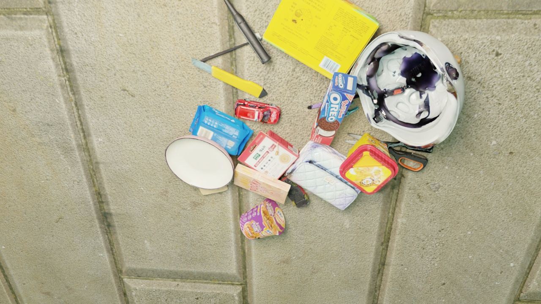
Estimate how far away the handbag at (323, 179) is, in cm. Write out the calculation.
Opposite edges: (299, 153), (360, 191)
Actual span ≈ 19.7 cm
Span in the image = √((360 − 299)² + (191 − 153)²) = 72 px
Focal length ≈ 390 px
Depth = focal length × actual span / span in the image = 390 × 19.7 / 72 = 106.7 cm
